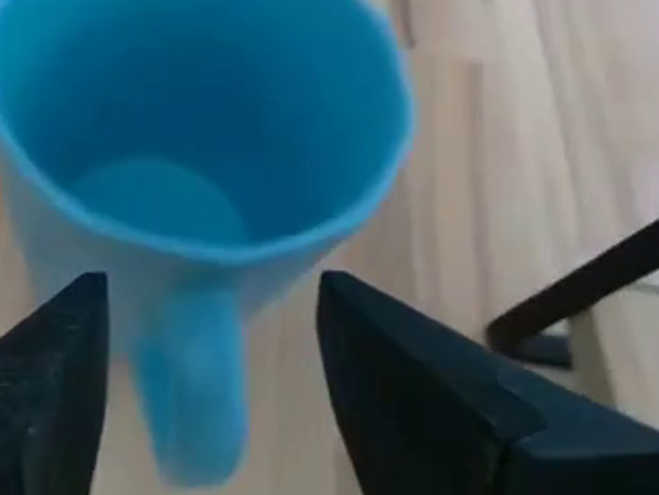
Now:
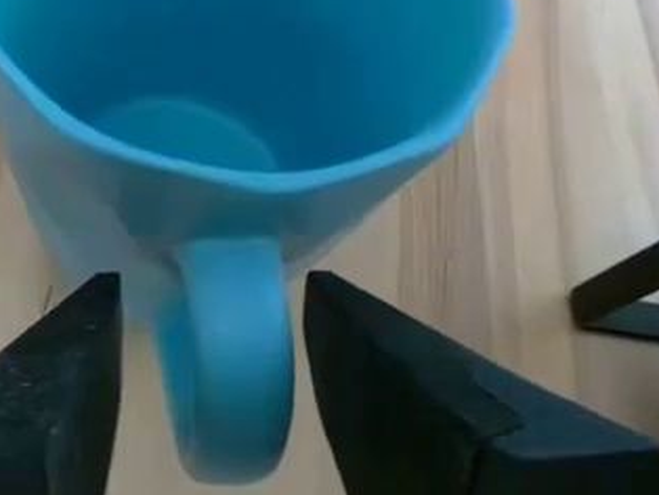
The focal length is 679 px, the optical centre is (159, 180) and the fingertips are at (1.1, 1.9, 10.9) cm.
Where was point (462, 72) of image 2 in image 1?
[378, 160]
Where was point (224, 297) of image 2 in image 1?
[200, 339]
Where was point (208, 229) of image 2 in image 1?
[180, 288]
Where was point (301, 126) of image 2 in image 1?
[259, 188]
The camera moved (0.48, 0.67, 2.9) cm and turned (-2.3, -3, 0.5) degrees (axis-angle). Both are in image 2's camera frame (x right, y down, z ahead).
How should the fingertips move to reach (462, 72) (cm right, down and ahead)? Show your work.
In image 1: (378, 160)
Lens distortion: small
With the camera's turn undone = (378, 160) rotated by (2.3, 3, -0.5) degrees = (418, 130)
Shift in y = 130 - 72 = 58 px
Pixels from centre = 130 - 180 = -50 px
Depth = (focal length * move down - pixels from centre * move ahead) / shift = (679 * 0.67 - (-50) * 2.9) / 58 = (454.93 - (-145)) / 58 = 599.93 / 58 = 10.3 cm
Right of the camera = (x - centre x) * depth / focal length = (462 - 159) * 10.3 / 679 = 4.6 cm
Down from the camera = (y - centre y) * depth / focal length = (72 - 180) * 10.3 / 679 = -1.6 cm
Offset = (right, down, depth) - fingertips = (4.6, -1.6, 10.3) - (1.1, 1.9, 10.9) = (3.5, -3.5, -0.6) cm
Between the fingers? no
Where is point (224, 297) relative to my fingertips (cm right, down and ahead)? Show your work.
In image 1: (200, 339)
Lens distortion: small, but the shift is too small to rely on once the turn is undone
Depth ≈ 8.8 cm
Right of the camera = (x - centre x) * depth / focal length = (224 - 159) * 8.8 / 679 = 0.8 cm
Down from the camera = (y - centre y) * depth / focal length = (297 - 180) * 8.8 / 679 = 1.5 cm
Offset = (right, down, depth) - fingertips = (0.8, 1.5, 8.8) - (1.1, 1.9, 10.9) = (-0.3, -0.4, -2.1) cm
Between the fingers? maybe
